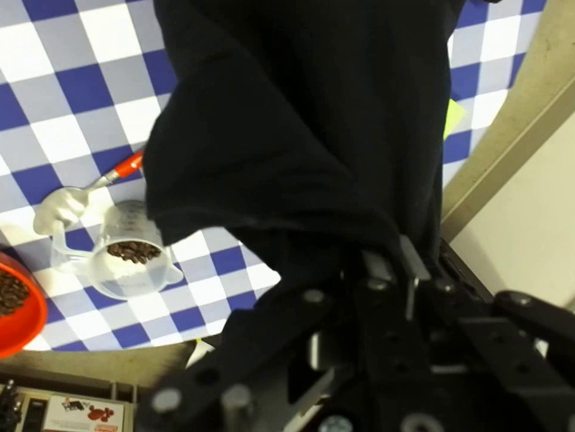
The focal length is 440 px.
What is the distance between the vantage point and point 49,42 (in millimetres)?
392

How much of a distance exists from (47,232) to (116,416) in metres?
1.29

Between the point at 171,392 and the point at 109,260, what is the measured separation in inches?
18.01

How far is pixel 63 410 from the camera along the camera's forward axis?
57.49 inches

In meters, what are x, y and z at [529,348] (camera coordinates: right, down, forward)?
(0.052, 0.028, 0.093)

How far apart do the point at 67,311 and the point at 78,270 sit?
0.278 feet

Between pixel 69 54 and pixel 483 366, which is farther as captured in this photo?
pixel 69 54

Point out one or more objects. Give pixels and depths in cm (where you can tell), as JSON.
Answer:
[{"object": "red-handled spoon", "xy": [61, 207], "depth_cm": 46.4}, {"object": "clear measuring cup", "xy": [127, 264]}, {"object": "gathered cloth", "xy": [301, 131]}]

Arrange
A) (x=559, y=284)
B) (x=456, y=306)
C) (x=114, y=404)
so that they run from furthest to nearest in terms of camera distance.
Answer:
1. (x=114, y=404)
2. (x=559, y=284)
3. (x=456, y=306)

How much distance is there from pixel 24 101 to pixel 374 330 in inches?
17.01

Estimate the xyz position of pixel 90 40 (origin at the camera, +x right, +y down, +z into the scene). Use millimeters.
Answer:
(-175, -156, 398)

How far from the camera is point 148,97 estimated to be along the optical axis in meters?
0.44

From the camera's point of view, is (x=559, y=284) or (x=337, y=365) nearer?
(x=337, y=365)

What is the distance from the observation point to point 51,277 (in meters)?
0.53

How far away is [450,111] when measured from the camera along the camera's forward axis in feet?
1.67

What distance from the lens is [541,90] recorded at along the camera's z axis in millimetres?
1389

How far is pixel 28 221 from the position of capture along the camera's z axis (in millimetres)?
484

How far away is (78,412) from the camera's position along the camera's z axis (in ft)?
4.84
